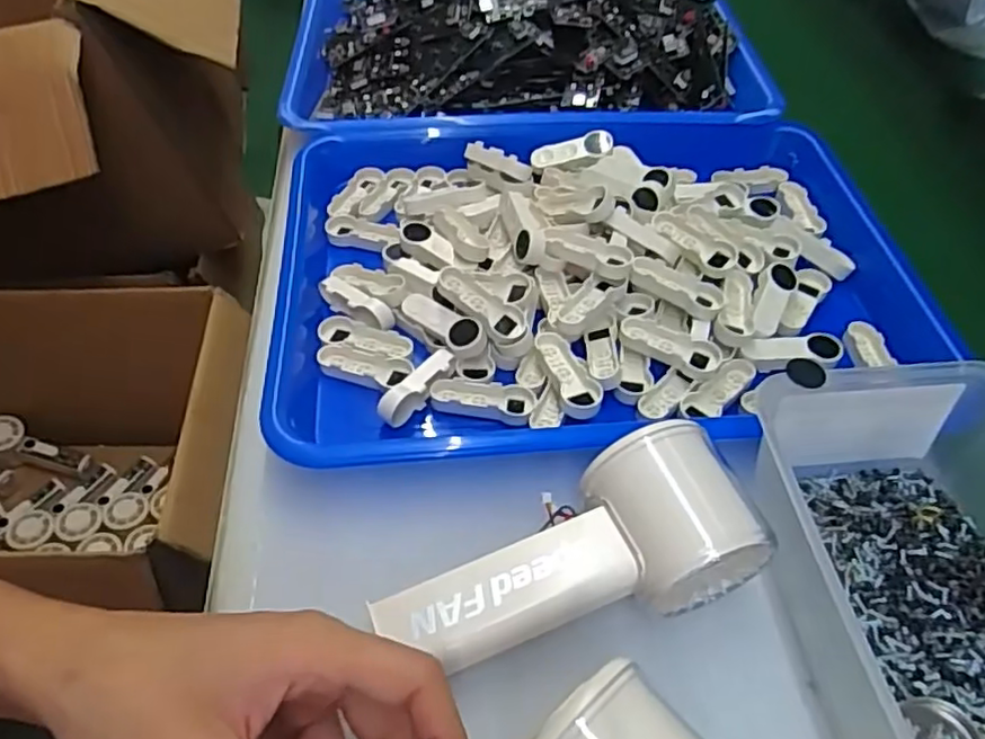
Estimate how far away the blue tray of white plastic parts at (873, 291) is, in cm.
39.3
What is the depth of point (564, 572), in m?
0.245
